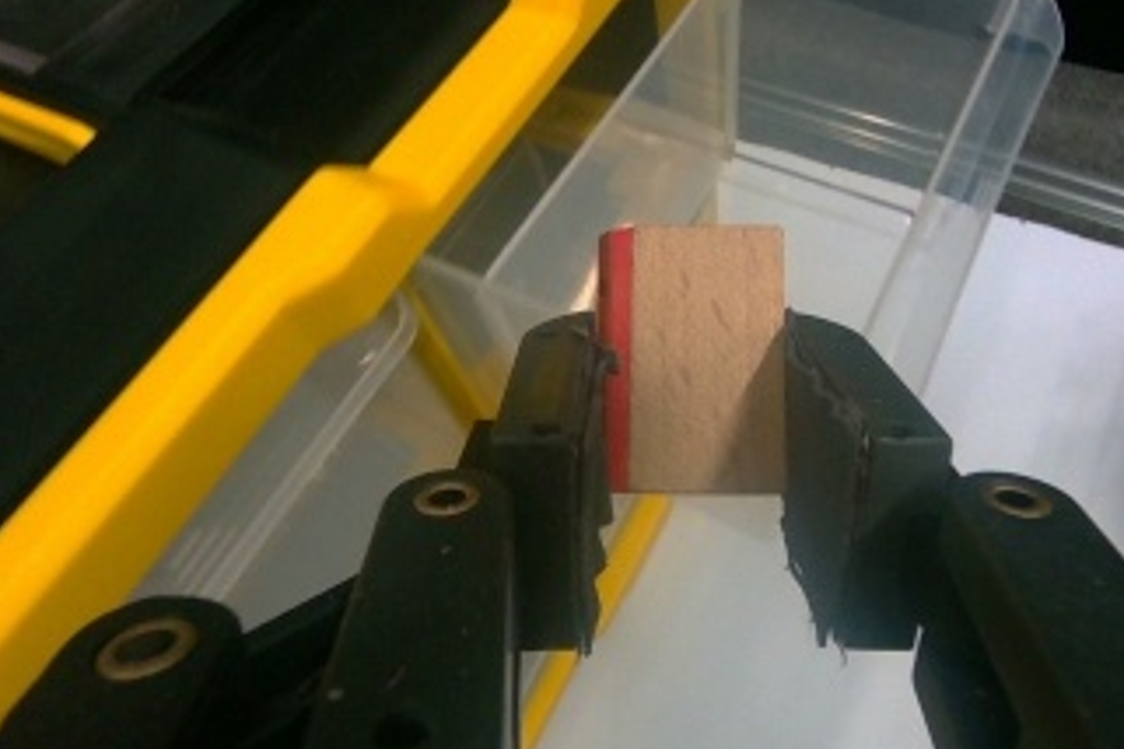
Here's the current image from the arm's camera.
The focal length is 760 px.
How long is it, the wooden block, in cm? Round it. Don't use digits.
Three centimetres
